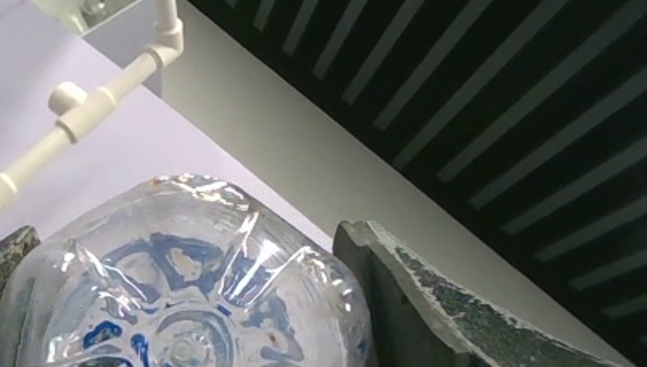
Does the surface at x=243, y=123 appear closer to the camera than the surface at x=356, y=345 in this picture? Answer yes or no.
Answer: no
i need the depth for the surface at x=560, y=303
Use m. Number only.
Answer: 2.94
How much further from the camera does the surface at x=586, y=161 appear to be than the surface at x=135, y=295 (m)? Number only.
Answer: 2.24
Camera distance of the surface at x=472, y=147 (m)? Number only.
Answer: 2.56
